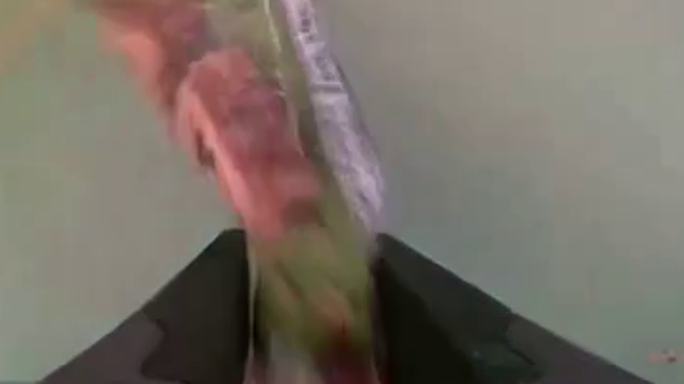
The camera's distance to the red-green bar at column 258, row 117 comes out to 0.106 m.
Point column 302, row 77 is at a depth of 0.109 m.
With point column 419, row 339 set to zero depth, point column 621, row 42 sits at 0.057 m.
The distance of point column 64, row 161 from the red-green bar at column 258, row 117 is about 0.061 m.
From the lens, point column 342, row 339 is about 0.096 m away.
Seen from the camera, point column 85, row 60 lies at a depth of 0.137 m.
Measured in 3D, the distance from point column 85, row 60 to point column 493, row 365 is 0.115 m.
